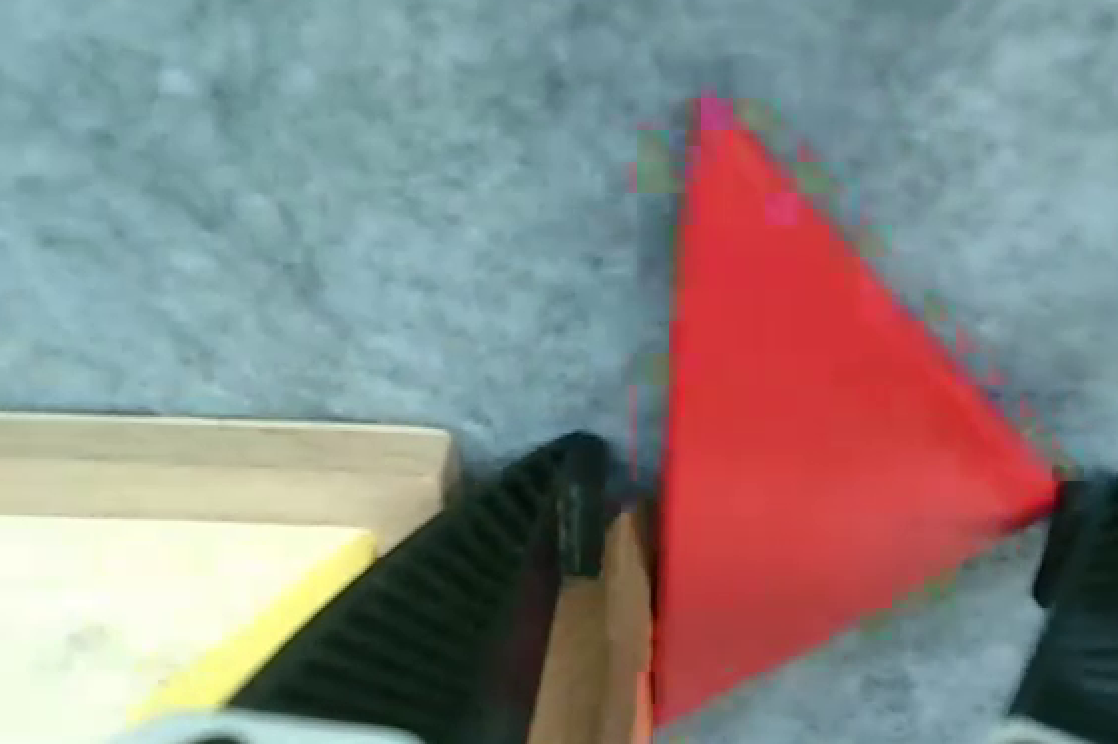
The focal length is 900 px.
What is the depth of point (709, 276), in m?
0.09
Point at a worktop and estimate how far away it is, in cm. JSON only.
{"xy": [300, 50], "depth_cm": 8.5}
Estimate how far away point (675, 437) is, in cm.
10.3
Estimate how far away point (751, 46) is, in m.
0.08
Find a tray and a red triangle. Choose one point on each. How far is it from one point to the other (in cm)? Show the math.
Tray: at (220, 445), depth ≈ 10.8 cm
Red triangle: at (817, 389), depth ≈ 10.0 cm
Offset across the image ≈ 7.0 cm
Depth offset = 10.8 − 10.0 = 0.8 cm
Distance = √(offset across the image² + depth offset²) = √(7.0² + 0.8²) = 7.0 cm
